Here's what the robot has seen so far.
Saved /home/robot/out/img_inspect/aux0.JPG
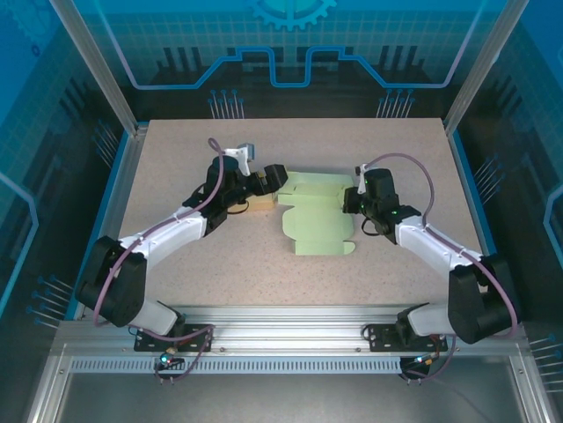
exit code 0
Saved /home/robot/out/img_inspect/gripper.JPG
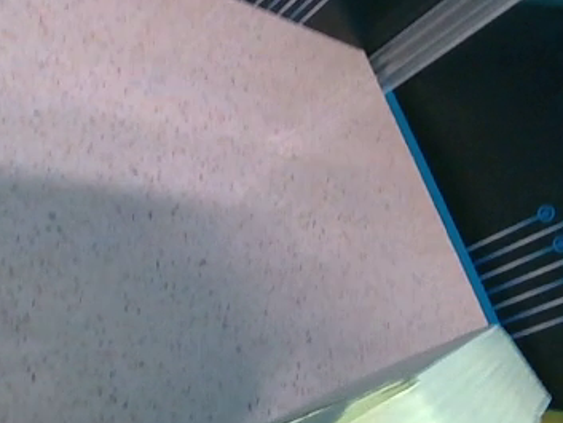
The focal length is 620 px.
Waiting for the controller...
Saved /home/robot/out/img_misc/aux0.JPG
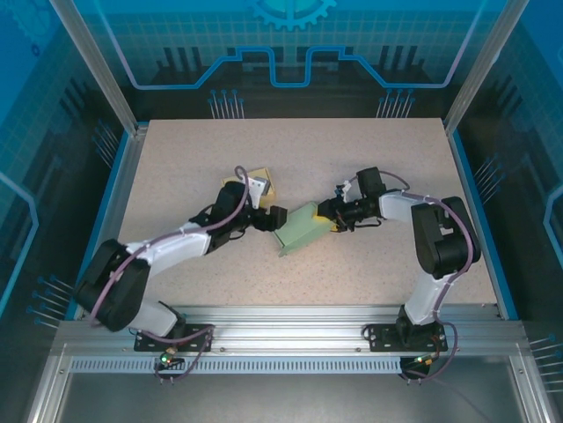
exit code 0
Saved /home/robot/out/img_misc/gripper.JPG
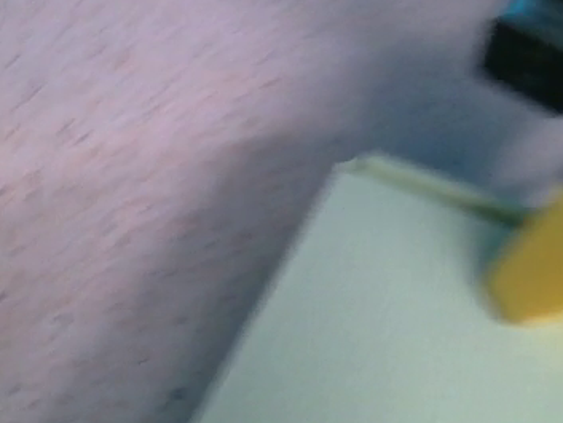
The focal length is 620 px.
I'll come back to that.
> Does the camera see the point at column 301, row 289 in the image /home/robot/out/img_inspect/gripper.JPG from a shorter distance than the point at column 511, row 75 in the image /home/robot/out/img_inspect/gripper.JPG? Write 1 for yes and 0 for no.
1
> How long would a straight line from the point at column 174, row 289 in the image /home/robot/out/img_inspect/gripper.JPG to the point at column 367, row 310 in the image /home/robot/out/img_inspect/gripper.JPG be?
20.4cm
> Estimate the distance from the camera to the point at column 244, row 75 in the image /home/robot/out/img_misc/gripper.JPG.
28.4cm
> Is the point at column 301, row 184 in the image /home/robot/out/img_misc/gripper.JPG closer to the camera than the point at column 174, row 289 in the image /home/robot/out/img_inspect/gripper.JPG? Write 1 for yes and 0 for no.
1
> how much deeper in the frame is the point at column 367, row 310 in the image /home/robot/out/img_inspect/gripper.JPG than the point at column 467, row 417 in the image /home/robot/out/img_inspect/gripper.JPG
36.4cm
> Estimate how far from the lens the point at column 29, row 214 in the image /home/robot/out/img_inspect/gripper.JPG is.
32.5cm
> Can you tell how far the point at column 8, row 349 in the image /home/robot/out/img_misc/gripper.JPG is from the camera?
18.8cm
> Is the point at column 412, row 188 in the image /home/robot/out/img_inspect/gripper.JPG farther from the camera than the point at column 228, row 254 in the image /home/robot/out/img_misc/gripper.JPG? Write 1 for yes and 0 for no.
1
